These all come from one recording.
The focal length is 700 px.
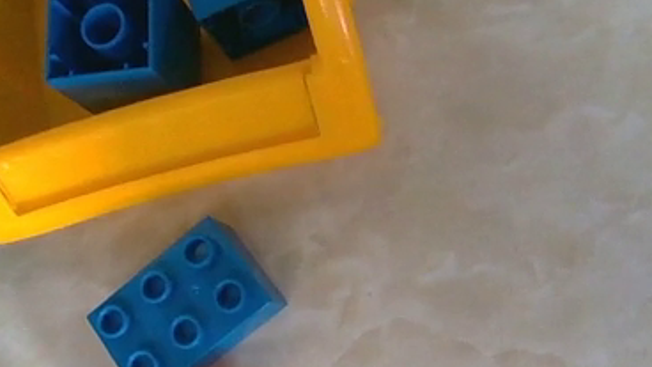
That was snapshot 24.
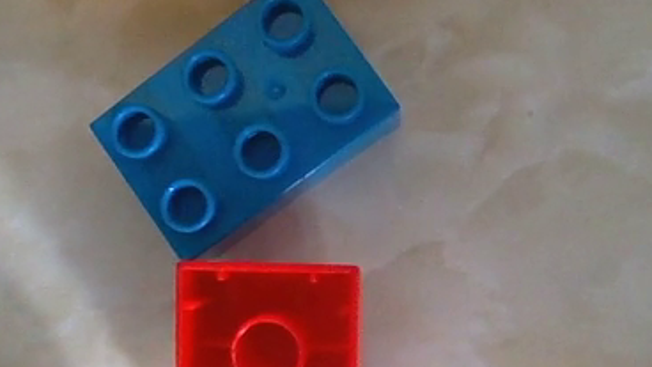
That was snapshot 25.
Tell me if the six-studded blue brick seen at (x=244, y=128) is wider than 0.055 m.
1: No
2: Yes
1

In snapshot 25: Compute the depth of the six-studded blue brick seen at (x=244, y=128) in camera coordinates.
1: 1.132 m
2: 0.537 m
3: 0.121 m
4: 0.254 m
3

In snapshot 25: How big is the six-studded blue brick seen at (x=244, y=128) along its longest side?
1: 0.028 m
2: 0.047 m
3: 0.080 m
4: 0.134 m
2

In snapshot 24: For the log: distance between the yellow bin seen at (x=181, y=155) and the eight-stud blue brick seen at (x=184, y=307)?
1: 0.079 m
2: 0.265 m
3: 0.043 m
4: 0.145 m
3

